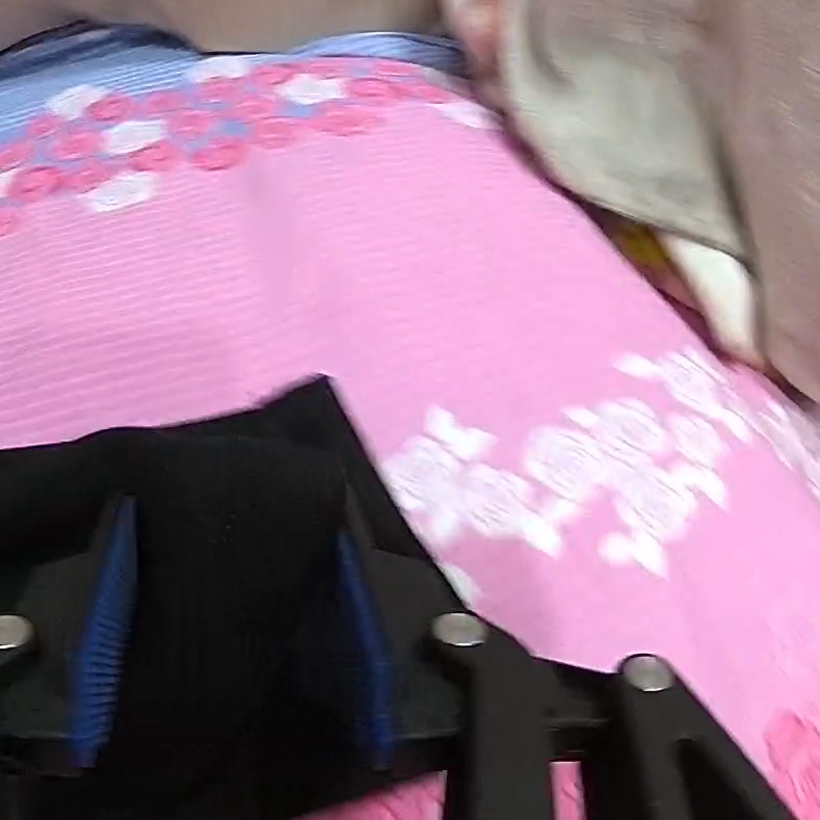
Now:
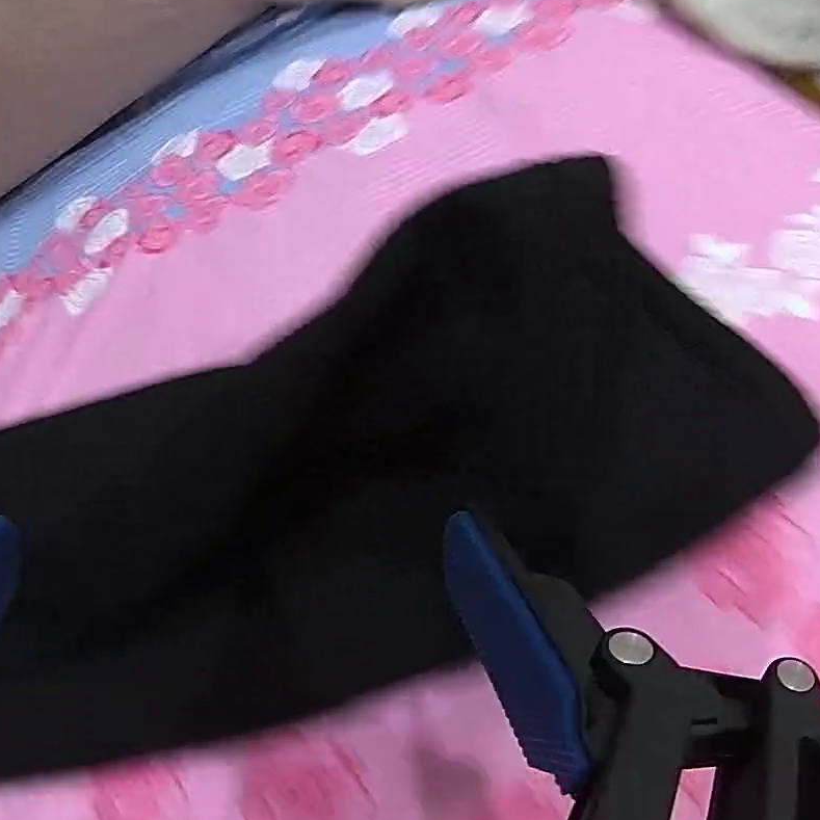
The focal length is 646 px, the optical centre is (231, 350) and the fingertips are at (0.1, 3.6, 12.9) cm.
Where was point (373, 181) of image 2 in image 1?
[95, 246]
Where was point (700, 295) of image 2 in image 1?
[407, 495]
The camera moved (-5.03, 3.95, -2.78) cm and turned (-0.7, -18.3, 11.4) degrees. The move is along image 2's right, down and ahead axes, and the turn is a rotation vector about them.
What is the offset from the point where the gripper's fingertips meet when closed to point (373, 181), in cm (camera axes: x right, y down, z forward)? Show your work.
Match in image 1: (95, 246)
Lens distortion: too large to triangulate
Depth by eye ≈ 30.6 cm
Right of the camera ≈ 7.0 cm
Down from the camera ≈ -8.4 cm
Offset = (right, down, depth) − fingertips = (7.0, -8.4, 30.6) − (0.1, 3.6, 12.9) = (6.9, -12.0, 17.7) cm
Between the fingers? no
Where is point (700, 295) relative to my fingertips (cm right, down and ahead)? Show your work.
Match in image 1: (407, 495)
Lens distortion: too large to triangulate
Depth by eye ≈ 17.5 cm
Right of the camera ≈ 15.8 cm
Down from the camera ≈ -1.9 cm
Offset = (right, down, depth) − fingertips = (15.8, -1.9, 17.5) − (0.1, 3.6, 12.9) = (15.7, -5.5, 4.6) cm
Between the fingers? no
